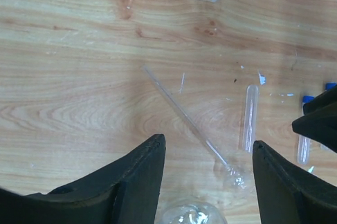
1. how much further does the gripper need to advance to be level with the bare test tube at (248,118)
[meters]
about 0.114 m
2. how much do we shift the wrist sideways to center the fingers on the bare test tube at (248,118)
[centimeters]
right by 4.3 cm
